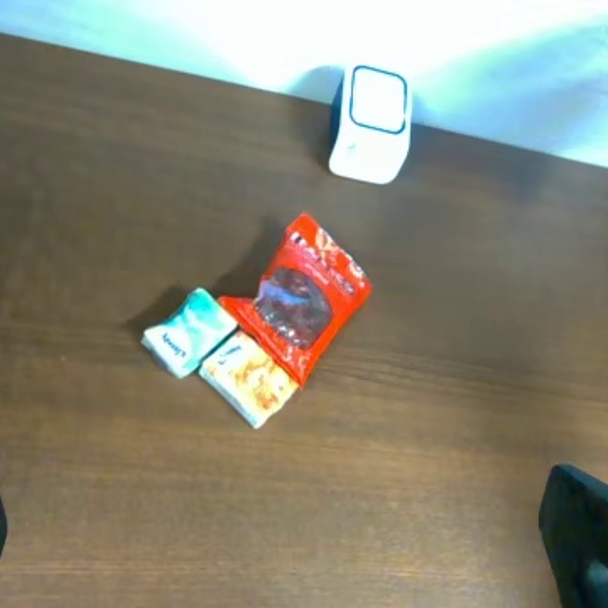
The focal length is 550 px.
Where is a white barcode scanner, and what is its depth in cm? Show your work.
Location: (370, 103)
Endpoints: (366, 180), (375, 68)
Size in pixels = √((375 - 366)² + (180 - 68)²) = 112 px
Actual size ≈ 13.6 cm
Distance = focal length · actual size / size in pixels = 550 · 13.6 / 112 = 66.8 cm
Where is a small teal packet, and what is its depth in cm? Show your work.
Location: (186, 336)
Endpoints: (159, 360), (216, 303)
Size in pixels = √((216 - 159)² + (360 - 303)²) = 81 px
Actual size ≈ 7.4 cm
Distance = focal length · actual size / size in pixels = 550 · 7.4 / 81 = 50.2 cm
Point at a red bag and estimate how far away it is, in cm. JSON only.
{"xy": [314, 284], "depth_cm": 54.5}
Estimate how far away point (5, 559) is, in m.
0.395
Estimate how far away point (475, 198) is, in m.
0.738
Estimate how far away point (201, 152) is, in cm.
65.0
